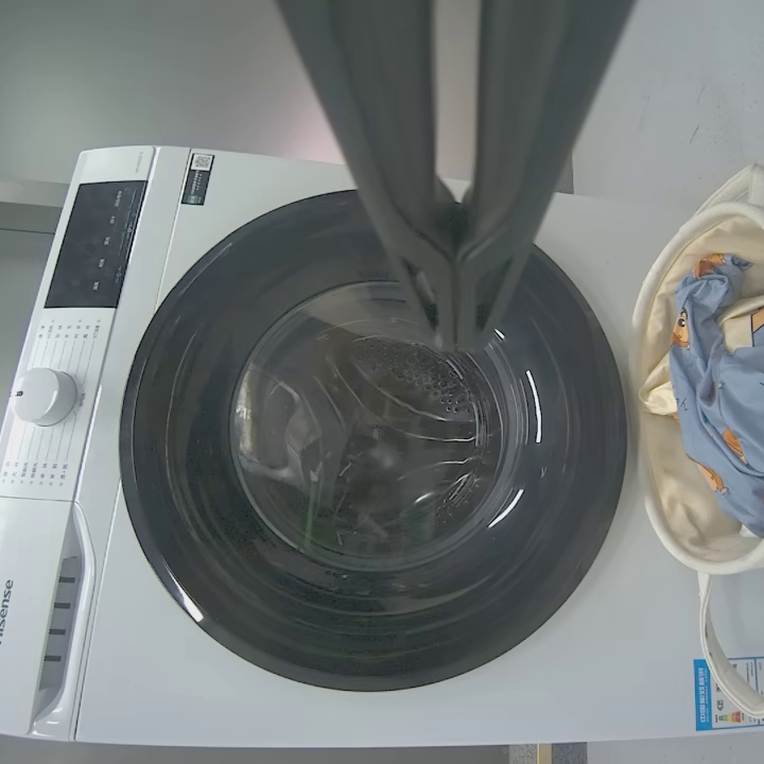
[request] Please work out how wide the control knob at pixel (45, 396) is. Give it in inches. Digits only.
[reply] 2.3
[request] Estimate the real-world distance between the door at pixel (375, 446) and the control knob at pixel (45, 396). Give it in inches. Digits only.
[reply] 12.9
